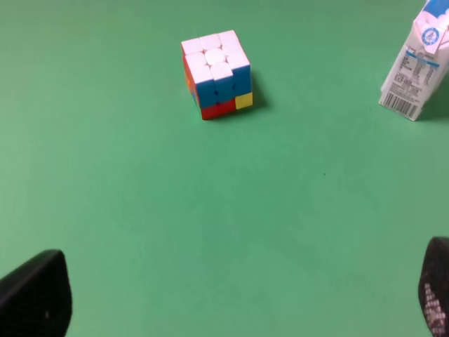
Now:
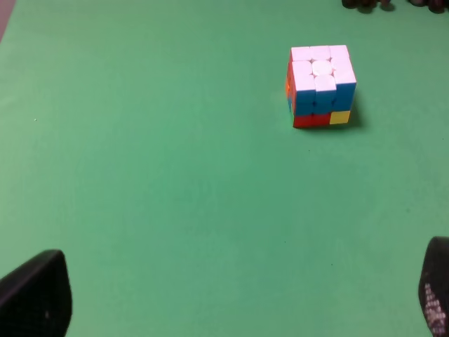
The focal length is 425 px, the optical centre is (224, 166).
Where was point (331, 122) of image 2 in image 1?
[237, 107]
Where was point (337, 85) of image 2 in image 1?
[233, 70]
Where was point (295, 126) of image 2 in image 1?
[204, 118]
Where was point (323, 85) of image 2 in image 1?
[219, 73]
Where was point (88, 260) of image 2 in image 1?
hidden
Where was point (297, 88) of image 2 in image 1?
[195, 81]
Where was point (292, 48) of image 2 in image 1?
[183, 42]
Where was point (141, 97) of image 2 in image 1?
[38, 122]
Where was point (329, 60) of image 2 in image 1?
[220, 47]
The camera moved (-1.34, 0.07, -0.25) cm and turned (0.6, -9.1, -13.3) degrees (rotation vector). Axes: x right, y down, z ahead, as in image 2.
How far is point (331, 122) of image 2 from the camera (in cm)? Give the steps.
In image 1: (237, 107)
Lens distortion: small
With the camera's turn undone = (237, 107) rotated by (-0.6, 9.1, 13.3) degrees = (318, 123)
Shift in x = 318 - 331 = -13 px
Pixels from centre = 318 - 224 = 94 px
Depth = (focal length · move right - pixels from centre · move ahead) / shift = (425 · (-1.34) - 94 · (-0.25)) / (-13) = (-569.5 - (-23.5)) / (-13) = -546 / (-13) = 42.0 cm
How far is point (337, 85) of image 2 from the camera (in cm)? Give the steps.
In image 1: (233, 70)
Lens distortion: small
With the camera's turn undone = (233, 70) rotated by (-0.6, 9.1, 13.3) degrees = (323, 85)
Shift in x = 323 - 337 = -14 px
Pixels from centre = 323 - 224 = 99 px
Depth = (focal length · move right - pixels from centre · move ahead) / shift = (425 · (-1.34) - 99 · (-0.25)) / (-14) = (-569.5 - (-24.75)) / (-14) = -544.75 / (-14) = 38.9 cm
